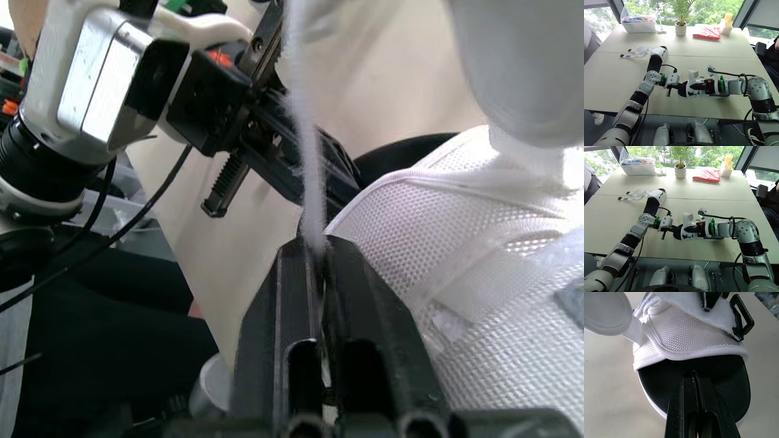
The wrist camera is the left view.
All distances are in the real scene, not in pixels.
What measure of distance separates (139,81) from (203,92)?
0.041m

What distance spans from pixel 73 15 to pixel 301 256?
93 millimetres

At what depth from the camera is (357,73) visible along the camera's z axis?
7.38 inches

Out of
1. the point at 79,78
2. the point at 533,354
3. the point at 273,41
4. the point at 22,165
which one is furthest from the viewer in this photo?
the point at 22,165

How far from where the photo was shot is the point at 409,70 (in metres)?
0.164

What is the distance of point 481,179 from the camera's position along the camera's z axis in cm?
10.1

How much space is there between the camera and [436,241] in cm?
9.7

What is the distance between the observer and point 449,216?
3.89 inches

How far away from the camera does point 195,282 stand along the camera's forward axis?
0.250 metres

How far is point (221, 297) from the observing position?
0.226 metres

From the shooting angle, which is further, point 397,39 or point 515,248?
point 397,39

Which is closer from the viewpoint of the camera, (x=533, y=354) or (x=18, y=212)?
(x=533, y=354)

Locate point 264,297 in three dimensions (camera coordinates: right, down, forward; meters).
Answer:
(-0.006, 0.015, 0.072)

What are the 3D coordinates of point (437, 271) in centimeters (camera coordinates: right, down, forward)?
(3.7, 1.3, 9.2)

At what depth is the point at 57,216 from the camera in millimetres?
233

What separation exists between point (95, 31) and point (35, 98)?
2.8cm

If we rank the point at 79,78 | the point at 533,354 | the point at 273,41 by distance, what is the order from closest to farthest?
the point at 533,354
the point at 79,78
the point at 273,41

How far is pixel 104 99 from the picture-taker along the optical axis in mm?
106

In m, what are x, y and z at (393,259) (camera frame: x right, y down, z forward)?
(0.029, 0.011, 0.102)

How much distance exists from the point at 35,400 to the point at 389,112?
56.0cm

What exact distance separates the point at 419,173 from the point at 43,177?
0.208 meters

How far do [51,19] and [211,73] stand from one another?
2.27 inches
